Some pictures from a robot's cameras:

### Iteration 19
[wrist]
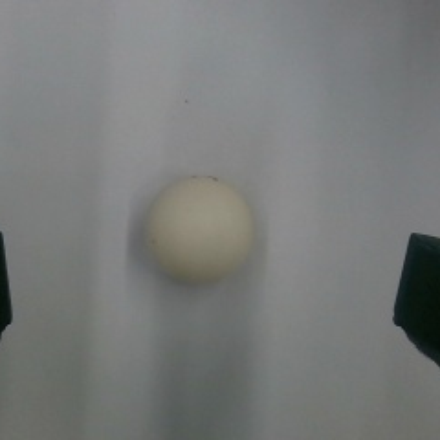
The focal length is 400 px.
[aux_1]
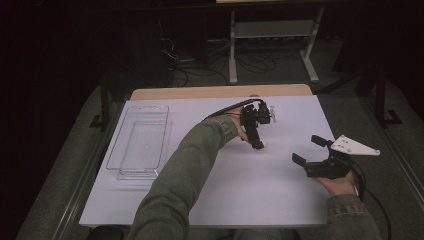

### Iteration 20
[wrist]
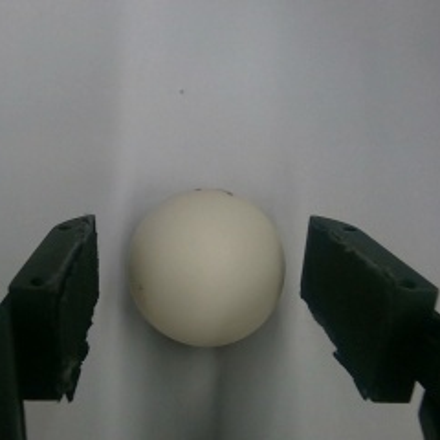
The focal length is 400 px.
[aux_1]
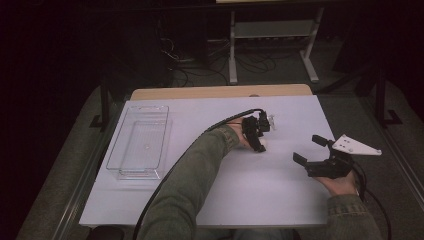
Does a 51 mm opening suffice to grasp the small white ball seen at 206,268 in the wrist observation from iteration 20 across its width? yes
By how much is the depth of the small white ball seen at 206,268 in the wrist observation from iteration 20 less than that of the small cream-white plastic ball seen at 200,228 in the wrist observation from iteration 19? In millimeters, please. 46 mm
